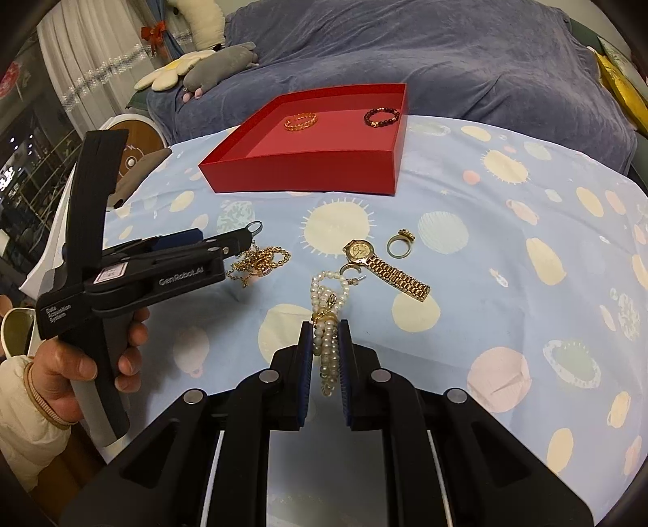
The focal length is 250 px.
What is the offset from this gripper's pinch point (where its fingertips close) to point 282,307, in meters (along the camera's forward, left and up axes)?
(0.058, 0.033, 0.002)

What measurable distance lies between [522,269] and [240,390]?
209mm

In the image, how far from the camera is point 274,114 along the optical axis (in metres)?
0.394

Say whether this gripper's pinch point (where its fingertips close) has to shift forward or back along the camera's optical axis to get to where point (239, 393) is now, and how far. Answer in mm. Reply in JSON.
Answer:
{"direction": "back", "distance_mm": 61}

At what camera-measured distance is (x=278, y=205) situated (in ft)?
0.847

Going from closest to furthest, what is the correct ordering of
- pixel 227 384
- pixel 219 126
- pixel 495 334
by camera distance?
1. pixel 495 334
2. pixel 227 384
3. pixel 219 126

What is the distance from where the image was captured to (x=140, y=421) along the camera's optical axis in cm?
14.3

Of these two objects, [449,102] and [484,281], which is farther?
[449,102]

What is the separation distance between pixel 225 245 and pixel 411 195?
0.571 feet

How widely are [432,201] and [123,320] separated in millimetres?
269

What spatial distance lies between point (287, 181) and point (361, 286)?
14.3 cm

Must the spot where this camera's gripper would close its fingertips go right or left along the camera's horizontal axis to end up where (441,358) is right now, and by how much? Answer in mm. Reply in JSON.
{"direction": "right", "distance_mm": 74}

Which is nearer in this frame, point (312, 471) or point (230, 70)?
point (312, 471)

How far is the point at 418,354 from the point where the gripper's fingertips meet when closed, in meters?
0.065

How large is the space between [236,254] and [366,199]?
131mm

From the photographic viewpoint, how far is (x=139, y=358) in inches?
5.11

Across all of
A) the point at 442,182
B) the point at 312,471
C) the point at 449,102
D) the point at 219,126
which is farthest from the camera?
the point at 219,126

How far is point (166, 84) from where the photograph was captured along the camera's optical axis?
83.9 cm

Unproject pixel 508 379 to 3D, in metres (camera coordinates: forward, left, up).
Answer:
(0.116, -0.120, -0.076)

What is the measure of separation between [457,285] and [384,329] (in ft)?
0.211

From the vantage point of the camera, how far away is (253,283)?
0.207 metres

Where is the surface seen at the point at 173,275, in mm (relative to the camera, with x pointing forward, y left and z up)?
(113, 79, -6)

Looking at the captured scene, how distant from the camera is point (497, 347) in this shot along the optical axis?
0.131 metres

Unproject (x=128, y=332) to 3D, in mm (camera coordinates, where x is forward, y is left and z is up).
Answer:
(123, 130, -46)

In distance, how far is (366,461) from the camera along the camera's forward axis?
0.366 ft

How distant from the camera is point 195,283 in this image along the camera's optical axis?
0.403 ft

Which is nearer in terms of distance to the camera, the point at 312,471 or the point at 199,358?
the point at 312,471
